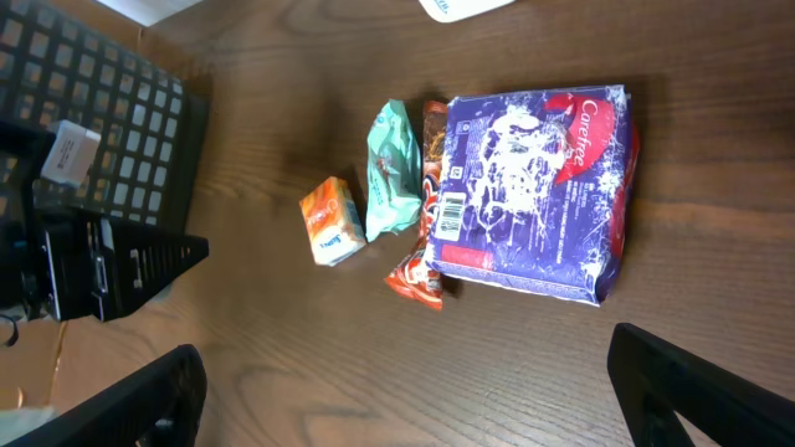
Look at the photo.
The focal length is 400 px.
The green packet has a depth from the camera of 35 centimetres.
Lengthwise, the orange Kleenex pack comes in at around 8 centimetres.
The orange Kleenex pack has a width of 5 centimetres.
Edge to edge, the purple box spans 11 centimetres.
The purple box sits 24 centimetres from the camera.
